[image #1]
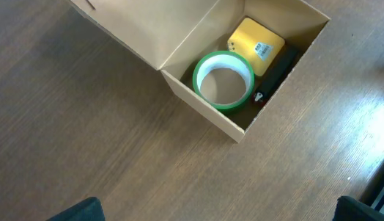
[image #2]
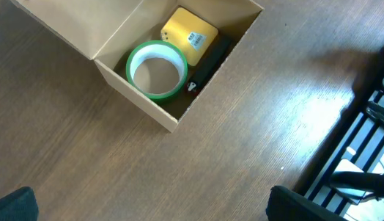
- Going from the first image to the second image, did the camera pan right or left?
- Right
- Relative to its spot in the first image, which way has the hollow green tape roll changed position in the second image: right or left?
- Left
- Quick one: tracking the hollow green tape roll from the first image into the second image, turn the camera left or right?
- Left
